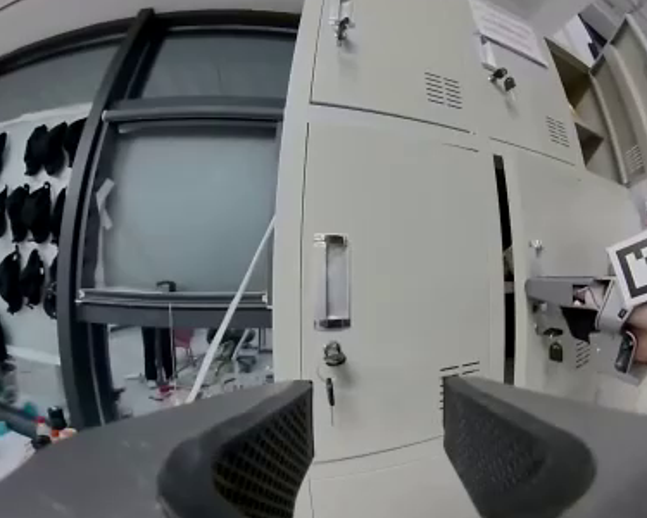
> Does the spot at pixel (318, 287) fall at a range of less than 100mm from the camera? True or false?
false
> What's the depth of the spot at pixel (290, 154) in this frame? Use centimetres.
30.6cm
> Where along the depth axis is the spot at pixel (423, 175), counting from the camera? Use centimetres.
32.2cm
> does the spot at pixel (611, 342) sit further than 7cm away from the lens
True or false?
true
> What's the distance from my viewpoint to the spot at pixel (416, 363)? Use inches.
11.8in
